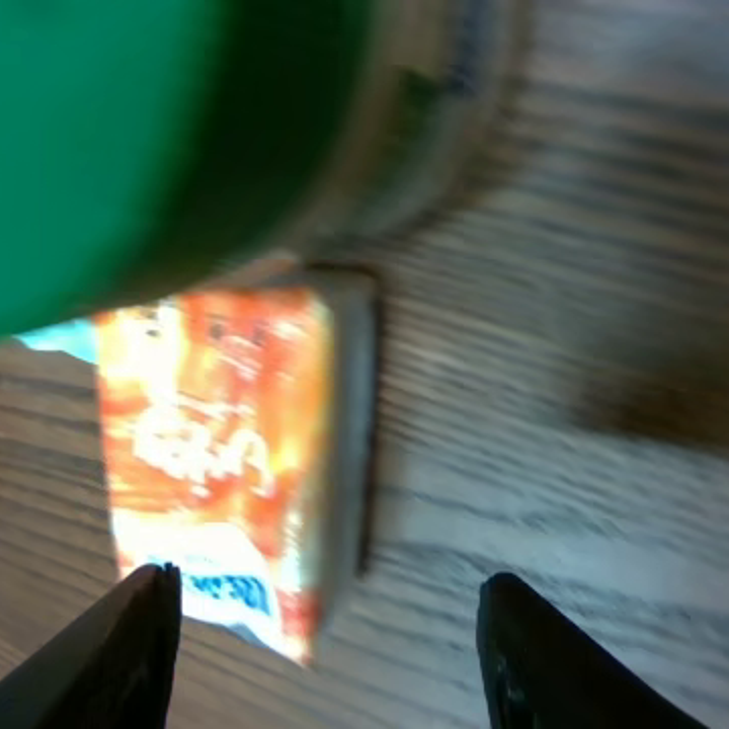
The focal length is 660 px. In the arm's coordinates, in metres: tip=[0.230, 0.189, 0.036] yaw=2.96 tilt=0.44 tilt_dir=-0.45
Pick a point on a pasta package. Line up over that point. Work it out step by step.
Pasta package: pixel (237, 371)
Spot straight below the gripper: (421, 471)
Offset right in the picture ≈ -0.026 m
Offset up in the picture ≈ 0.026 m
Picture right, in the arm's axes = (cos(yaw), sin(yaw)) = (cos(2.96), sin(2.96)) = (-0.984, 0.181)
Picture up, in the arm's axes = (-sin(yaw), cos(yaw)) = (-0.181, -0.984)
Move = offset right × picture right + offset up × picture up = -0.026 × (-0.984, 0.181) + 0.026 × (-0.181, -0.984) = (0.021, -0.030) m
New position = tip + move = (0.230, 0.189) + (0.021, -0.030) = (0.251, 0.159) m
Distance to move = √(0.021² + (-0.030)²) = 0.037 m
Lined up before moving (within 0.02 m)? 0.037 ≥ 0.02, so no
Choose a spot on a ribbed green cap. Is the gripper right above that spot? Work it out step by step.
Ribbed green cap: pixel (7, 163)
Spot straight below the gripper: (421, 471)
Offset right in the picture ≈ -0.009 m
Offset up in the picture ≈ 0.061 m
Picture right, in the arm's axes = (cos(yaw), sin(yaw)) = (cos(2.96), sin(2.96)) = (-0.984, 0.181)
Picture up, in the arm's axes = (-sin(yaw), cos(yaw)) = (-0.181, -0.984)
Move = offset right × picture right + offset up × picture up = -0.009 × (-0.984, 0.181) + 0.061 × (-0.181, -0.984) = (-0.002, -0.062) m
New position = tip + move = (0.230, 0.189) + (-0.002, -0.062) = (0.228, 0.127) m
Distance to move = √((-0.002)² + (-0.062)²) = 0.062 m
Lined up (within 0.02 m)? 0.062 ≥ 0.02, so no
